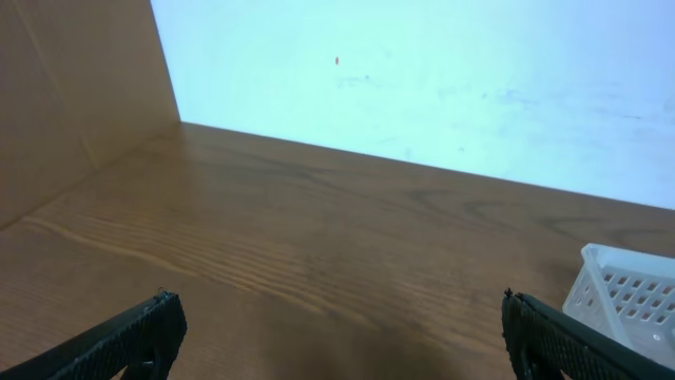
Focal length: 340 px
Please say distance from gripper finger tip until the white basket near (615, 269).
Answer: 14.8 inches
